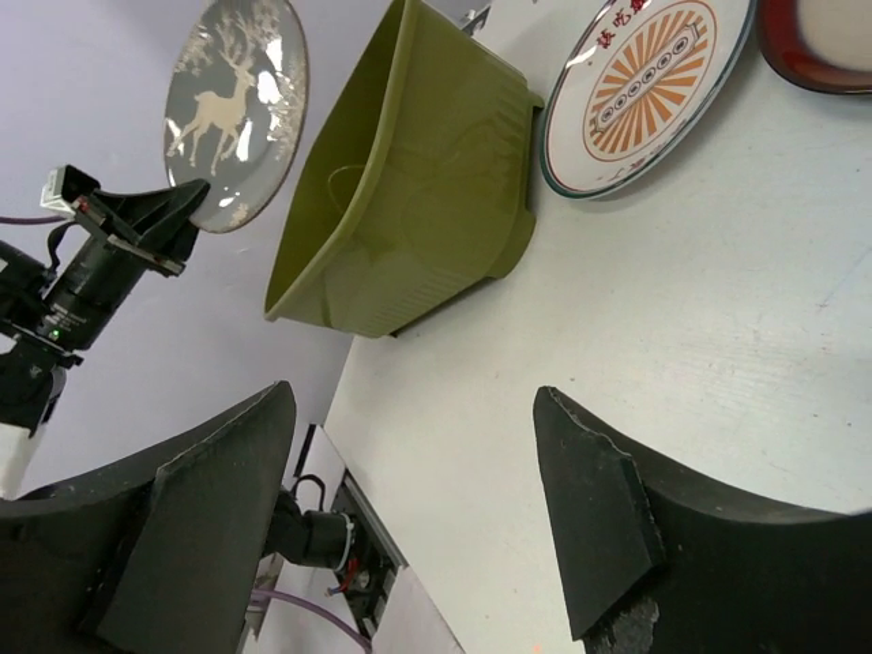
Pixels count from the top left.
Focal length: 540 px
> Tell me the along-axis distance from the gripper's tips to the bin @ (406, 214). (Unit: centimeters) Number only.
27
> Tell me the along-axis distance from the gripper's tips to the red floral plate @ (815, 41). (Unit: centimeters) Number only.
22
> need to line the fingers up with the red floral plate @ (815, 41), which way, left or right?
right
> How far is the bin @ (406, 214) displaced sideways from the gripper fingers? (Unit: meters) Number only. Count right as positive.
-0.02
